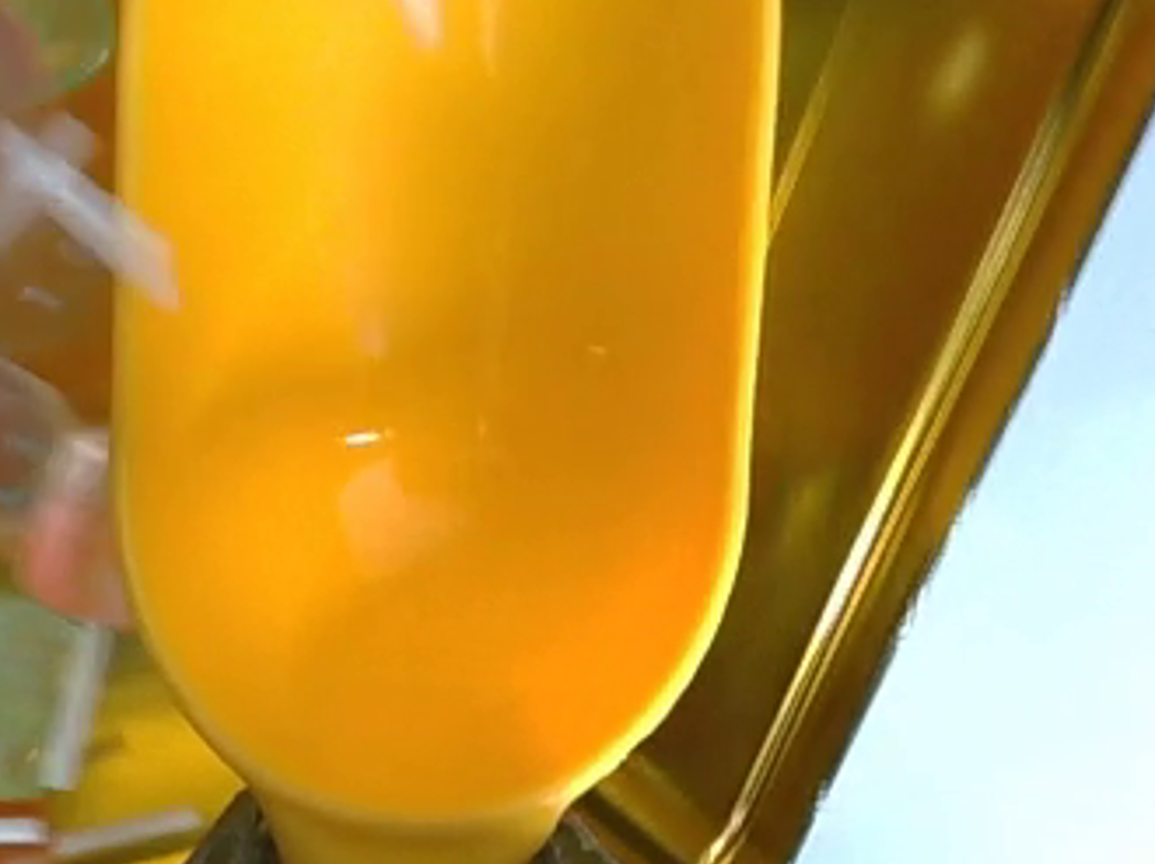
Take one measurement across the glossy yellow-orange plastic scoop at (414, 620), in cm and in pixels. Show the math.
Physical size ~ 4.9 cm
Edge pixels: (142, 618), (713, 624)
Apparent size = sqrt((713 - 142)**2 + (624 - 618)**2) = 571 px
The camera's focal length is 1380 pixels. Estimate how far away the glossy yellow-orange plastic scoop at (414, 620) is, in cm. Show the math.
Distance = focal length * physical size / apparent size = 1380 * 4.9 / 571 = 11.8 cm
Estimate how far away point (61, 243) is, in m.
0.13
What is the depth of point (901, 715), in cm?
59.0
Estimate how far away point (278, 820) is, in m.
0.12
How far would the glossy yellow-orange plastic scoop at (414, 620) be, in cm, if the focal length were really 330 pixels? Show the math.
Distance = focal length * physical size / apparent size = 330 * 4.9 / 571 = 2.8 cm
